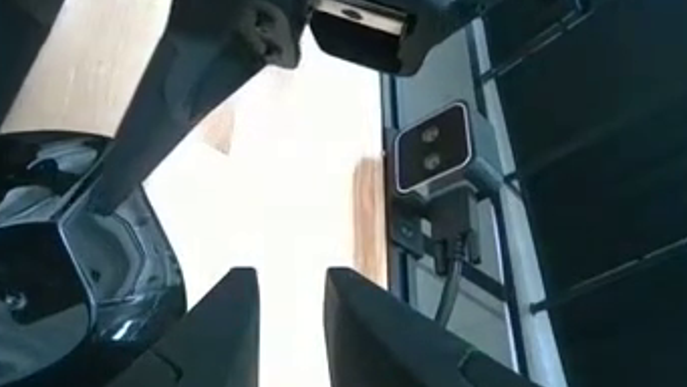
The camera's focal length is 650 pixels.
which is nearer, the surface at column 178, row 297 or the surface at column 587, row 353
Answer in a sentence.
The nearer one is the surface at column 178, row 297.
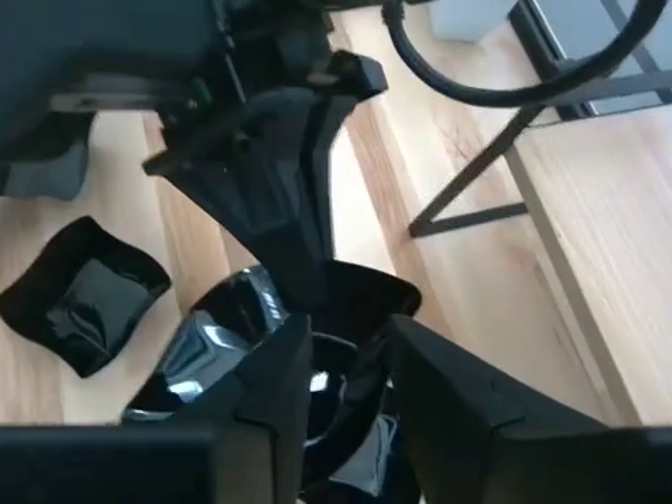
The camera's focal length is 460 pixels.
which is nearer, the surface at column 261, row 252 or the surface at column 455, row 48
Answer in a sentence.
The nearer one is the surface at column 261, row 252.
